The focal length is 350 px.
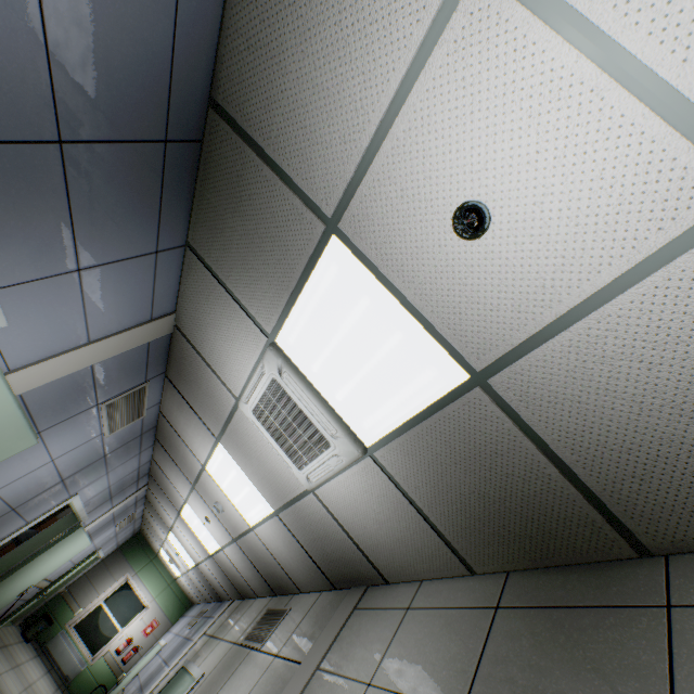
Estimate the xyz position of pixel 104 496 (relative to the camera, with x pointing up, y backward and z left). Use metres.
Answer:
(-2.58, -6.01, 4.20)

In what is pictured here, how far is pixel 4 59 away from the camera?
1.23 meters

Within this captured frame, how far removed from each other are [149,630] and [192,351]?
12.2 metres

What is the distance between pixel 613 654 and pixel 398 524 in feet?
4.31

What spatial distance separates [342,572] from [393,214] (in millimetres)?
3276

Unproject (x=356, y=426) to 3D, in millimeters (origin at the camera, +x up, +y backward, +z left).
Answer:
(-515, -2242, -60)

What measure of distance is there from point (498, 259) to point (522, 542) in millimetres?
1479

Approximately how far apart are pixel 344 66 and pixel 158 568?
47.8ft

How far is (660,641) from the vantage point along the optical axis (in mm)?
1176

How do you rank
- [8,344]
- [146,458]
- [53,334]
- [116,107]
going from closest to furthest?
[116,107], [8,344], [53,334], [146,458]

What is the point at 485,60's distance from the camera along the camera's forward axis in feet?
3.55

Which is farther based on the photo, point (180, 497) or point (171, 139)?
point (180, 497)

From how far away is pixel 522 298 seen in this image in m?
1.31

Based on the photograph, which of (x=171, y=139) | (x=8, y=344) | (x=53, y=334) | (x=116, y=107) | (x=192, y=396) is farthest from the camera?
(x=192, y=396)

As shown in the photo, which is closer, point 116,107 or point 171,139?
point 116,107

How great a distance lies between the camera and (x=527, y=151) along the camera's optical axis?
3.65 feet

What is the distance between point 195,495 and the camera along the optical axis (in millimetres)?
5387

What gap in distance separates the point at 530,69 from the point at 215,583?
9.43m

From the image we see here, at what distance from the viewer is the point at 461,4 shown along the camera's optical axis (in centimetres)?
106

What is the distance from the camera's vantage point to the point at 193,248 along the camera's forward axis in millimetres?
2553

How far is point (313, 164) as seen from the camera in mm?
1614

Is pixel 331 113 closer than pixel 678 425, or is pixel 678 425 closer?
pixel 678 425

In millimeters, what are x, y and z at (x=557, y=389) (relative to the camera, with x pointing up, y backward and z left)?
(-169, -1369, -832)
